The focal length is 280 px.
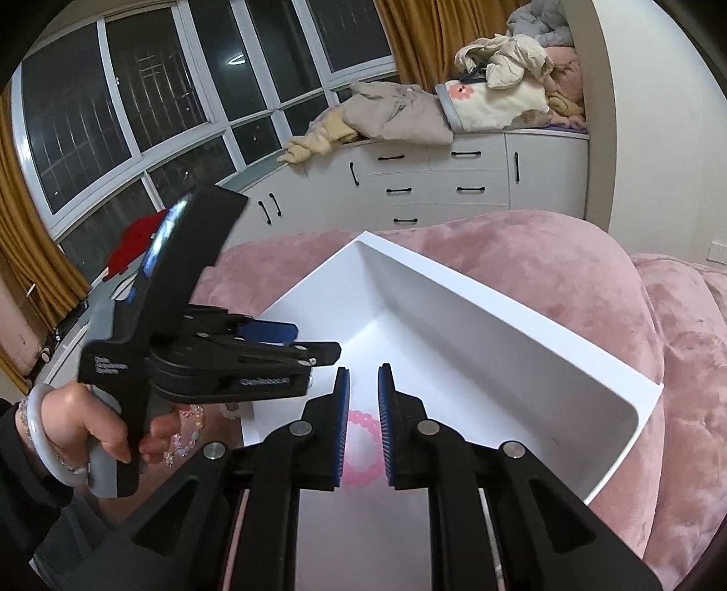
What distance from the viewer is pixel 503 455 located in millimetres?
61

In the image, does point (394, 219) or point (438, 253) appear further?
point (394, 219)

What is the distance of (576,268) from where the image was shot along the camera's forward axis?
0.710 ft

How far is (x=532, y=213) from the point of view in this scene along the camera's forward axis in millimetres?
314

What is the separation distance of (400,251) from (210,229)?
155 mm

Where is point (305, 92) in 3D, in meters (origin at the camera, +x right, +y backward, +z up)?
(-0.439, -1.648, 1.586)

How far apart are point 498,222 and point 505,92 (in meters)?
0.876

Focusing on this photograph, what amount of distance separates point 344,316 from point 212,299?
0.285 m

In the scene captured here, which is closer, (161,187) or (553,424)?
(553,424)

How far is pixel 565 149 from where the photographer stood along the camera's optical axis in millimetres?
773

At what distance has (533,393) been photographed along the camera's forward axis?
0.472ft

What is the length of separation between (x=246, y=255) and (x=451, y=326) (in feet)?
1.473

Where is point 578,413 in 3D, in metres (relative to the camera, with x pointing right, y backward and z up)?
(0.112, -0.104, -0.058)

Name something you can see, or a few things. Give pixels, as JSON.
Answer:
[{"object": "bracelet", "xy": [361, 443]}]

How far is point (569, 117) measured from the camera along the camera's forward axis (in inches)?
28.18

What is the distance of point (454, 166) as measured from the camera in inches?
42.56

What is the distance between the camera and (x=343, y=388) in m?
0.106
